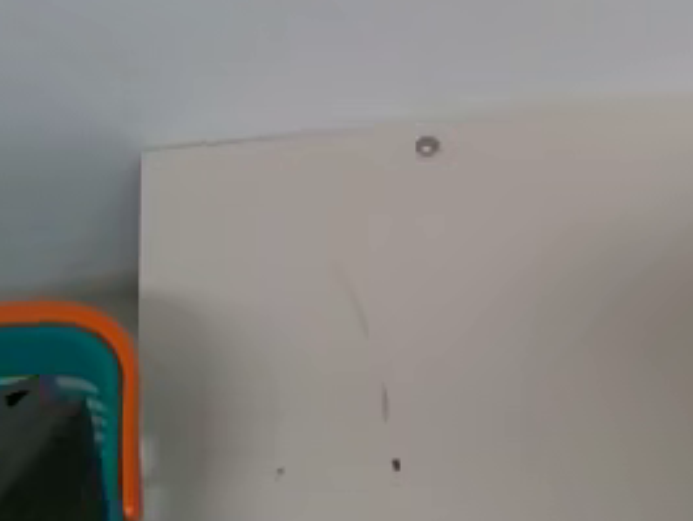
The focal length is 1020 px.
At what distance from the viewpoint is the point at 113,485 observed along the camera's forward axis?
0.46 m

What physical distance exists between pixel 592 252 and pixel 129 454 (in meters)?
0.27

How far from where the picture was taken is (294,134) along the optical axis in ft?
2.10

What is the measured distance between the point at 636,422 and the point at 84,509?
1.430 feet

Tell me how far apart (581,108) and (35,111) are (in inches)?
12.52

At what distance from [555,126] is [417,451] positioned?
230mm

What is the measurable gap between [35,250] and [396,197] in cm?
25.6

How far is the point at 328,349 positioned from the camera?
555 mm

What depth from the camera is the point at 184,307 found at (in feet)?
1.90

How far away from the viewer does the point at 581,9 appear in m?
0.57

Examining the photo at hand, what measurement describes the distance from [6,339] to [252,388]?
4.85 inches

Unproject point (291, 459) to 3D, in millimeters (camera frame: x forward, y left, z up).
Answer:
(522, 26, -100)

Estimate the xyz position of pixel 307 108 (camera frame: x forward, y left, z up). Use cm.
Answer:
(62.5, 2.0, 8.9)

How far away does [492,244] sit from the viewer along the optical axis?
58.0cm

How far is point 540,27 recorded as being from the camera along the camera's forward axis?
58.2cm

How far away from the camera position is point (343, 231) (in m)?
0.60

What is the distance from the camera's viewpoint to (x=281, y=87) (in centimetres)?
61.1

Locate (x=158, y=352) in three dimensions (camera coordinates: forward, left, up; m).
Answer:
(0.567, 0.097, -0.049)
